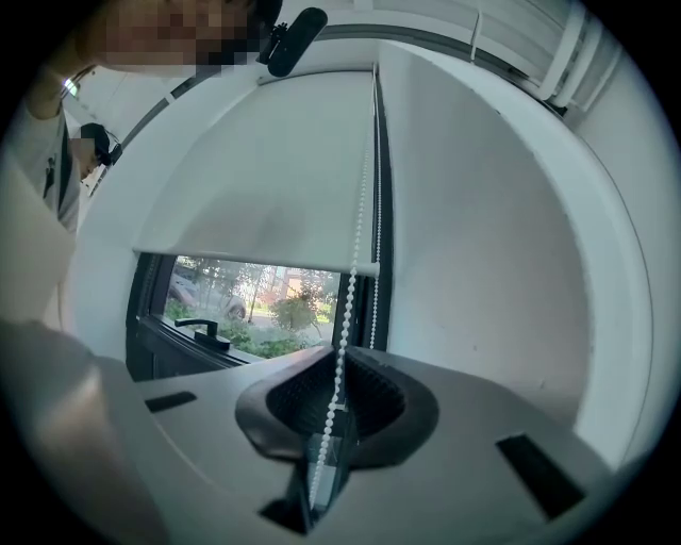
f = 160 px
I need to know: is the spot at (298, 363) nearer the camera than the spot at (329, 350) is?
yes
For this photo, is the spot at (256, 228) or the spot at (383, 365) closer to the camera? Reply in plain English.
The spot at (383, 365) is closer.
How far is the spot at (310, 398) from where the picture was taken? Reply in plain English.
Estimated at 2.9in.
Range to the spot at (314, 374)? Reply in plain English.
Around 3.1in.
